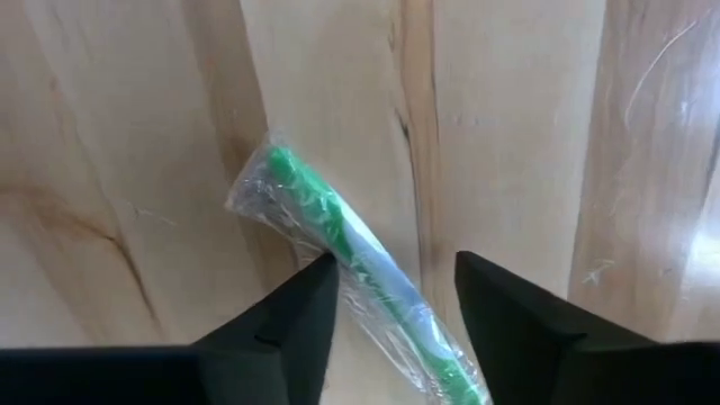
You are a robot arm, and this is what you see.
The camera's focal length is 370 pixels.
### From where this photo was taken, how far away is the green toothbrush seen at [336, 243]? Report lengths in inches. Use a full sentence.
The green toothbrush seen at [336, 243] sits 3.7 inches from the camera.

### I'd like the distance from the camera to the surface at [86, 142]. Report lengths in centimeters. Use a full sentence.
In this image, the depth of the surface at [86, 142] is roughly 8.4 centimeters.

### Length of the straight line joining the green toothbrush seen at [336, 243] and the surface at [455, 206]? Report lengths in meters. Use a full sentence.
From the green toothbrush seen at [336, 243] to the surface at [455, 206] it is 0.036 meters.

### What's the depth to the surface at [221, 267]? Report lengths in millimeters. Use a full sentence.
From where the picture was taken, the surface at [221, 267] is about 99 millimeters away.

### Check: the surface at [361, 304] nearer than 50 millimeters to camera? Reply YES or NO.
NO

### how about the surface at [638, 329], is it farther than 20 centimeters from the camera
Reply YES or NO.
NO

